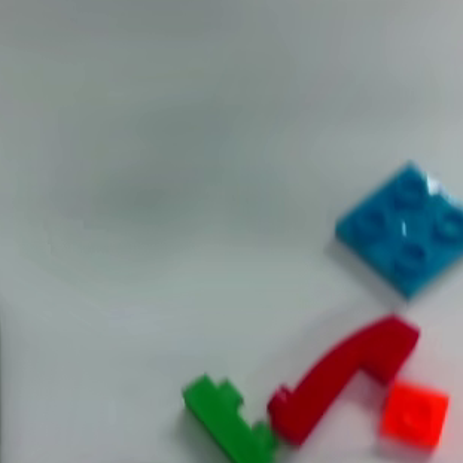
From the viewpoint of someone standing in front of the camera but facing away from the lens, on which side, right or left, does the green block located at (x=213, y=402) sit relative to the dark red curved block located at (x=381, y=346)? left
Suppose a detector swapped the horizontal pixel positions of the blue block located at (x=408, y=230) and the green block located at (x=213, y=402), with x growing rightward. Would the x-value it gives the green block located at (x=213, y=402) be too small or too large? too large
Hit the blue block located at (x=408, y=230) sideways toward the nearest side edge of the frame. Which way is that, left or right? right
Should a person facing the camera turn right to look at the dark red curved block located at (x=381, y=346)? no
